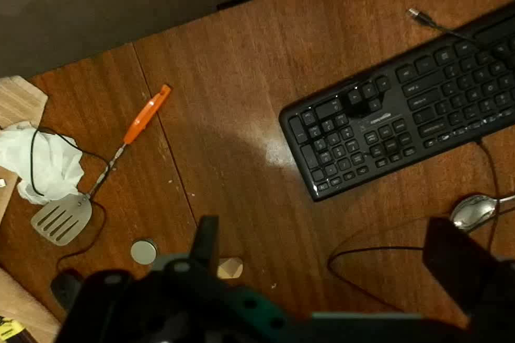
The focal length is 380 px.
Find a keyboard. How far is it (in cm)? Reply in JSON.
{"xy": [381, 125], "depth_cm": 50.4}
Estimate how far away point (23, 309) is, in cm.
67.2
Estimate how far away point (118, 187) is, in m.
0.592
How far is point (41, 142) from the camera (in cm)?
57.7
